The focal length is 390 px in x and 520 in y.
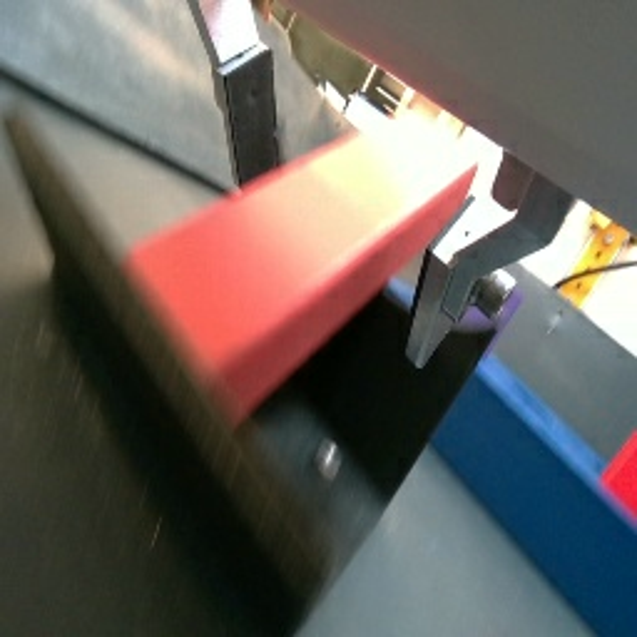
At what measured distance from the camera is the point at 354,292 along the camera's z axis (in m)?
0.125

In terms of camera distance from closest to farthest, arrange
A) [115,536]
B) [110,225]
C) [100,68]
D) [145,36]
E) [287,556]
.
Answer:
[287,556] → [115,536] → [110,225] → [100,68] → [145,36]

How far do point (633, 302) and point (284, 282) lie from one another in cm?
145.6

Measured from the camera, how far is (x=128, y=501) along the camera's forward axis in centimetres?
9.1

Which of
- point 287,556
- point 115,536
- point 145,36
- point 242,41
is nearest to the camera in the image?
point 287,556

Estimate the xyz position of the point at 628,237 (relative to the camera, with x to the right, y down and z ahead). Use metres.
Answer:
(0.433, -0.083, 0.525)

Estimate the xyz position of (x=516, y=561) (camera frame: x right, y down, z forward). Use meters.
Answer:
(0.114, 0.102, 0.215)

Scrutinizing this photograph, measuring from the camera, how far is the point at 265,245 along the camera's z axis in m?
0.117

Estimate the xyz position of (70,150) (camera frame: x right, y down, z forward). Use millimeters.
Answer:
(-137, -72, 219)

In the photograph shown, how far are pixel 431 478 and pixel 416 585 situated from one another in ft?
0.283

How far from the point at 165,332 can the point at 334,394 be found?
0.317ft

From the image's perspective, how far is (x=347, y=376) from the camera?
0.161 m

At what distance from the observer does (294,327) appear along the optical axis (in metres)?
0.109

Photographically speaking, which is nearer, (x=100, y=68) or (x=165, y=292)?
(x=165, y=292)

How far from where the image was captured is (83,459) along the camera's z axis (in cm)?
9.2

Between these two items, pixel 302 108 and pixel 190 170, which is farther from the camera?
pixel 302 108

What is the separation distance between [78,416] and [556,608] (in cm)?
23.9

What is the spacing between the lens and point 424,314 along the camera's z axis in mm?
123

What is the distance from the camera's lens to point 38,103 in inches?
9.38

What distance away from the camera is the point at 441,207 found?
6.19 inches

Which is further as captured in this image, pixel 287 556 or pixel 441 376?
pixel 441 376

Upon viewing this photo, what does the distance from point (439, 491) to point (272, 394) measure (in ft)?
0.386

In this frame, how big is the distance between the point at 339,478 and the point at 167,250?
3.36 inches
